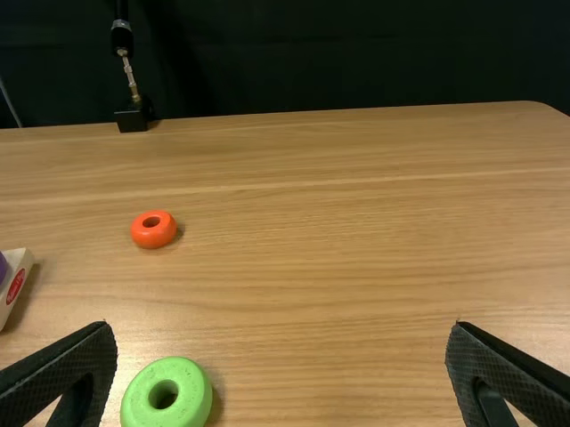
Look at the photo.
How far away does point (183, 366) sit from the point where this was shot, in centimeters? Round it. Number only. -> 22
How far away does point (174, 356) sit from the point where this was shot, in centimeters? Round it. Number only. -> 25
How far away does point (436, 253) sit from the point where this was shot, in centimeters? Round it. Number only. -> 31
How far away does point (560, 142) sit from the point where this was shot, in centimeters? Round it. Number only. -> 47
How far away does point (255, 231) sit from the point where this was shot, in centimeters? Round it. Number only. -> 35
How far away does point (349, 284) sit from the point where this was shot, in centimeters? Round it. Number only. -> 29
